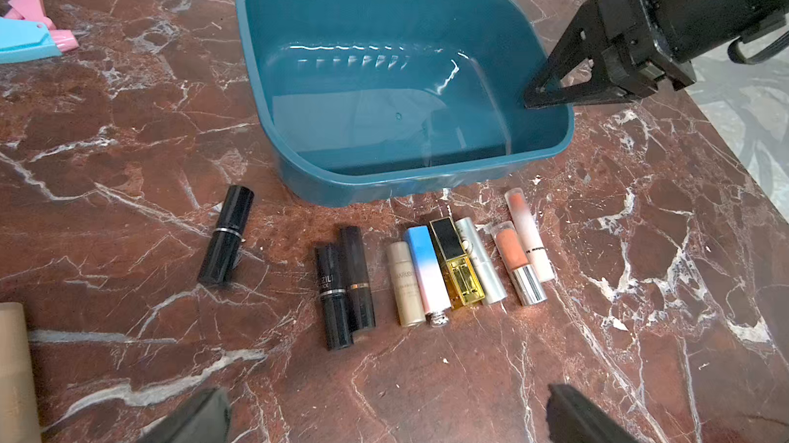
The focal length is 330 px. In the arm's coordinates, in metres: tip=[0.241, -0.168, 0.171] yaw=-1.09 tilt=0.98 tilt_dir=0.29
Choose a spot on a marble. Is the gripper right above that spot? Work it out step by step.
Marble: pixel (695, 321)
Spot straight below the gripper: (322, 402)
Error right in the image ≈ 0.395 m
Error up in the image ≈ 0.072 m
Image right, in the arm's axes = (cos(yaw), sin(yaw)) = (cos(-1.09), sin(-1.09)) = (0.462, -0.887)
Image up, in the arm's axes = (-sin(yaw), cos(yaw)) = (0.887, 0.462)
Move = error right * image right + error up * image up = 0.395 * (0.462, -0.887) + 0.072 * (0.887, 0.462) = (0.246, -0.317) m
Target = tip + move = (0.241, -0.168) + (0.246, -0.317) = (0.487, -0.485) m
Distance to move = sqrt(0.246^2 + (-0.317)^2) = 0.401 m
Lined up (within 0.02 m)? 0.401 >= 0.02, so no
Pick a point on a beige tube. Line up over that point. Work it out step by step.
Beige tube: pixel (1, 342)
Spot straight below the gripper: (322, 402)
Error right in the image ≈ -0.190 m
Error up in the image ≈ 0.029 m
Image right, in the arm's axes = (cos(yaw), sin(yaw)) = (cos(-1.09), sin(-1.09)) = (0.462, -0.887)
Image up, in the arm's axes = (-sin(yaw), cos(yaw)) = (0.887, 0.462)
Move = error right * image right + error up * image up = -0.190 * (0.462, -0.887) + 0.029 * (0.887, 0.462) = (-0.062, 0.182) m
Target = tip + move = (0.241, -0.168) + (-0.062, 0.182) = (0.179, 0.014) m
Distance to move = sqrt((-0.062)^2 + 0.182^2) = 0.192 m
Lined up to begin with (within 0.02 m)? 0.192 >= 0.02, so no
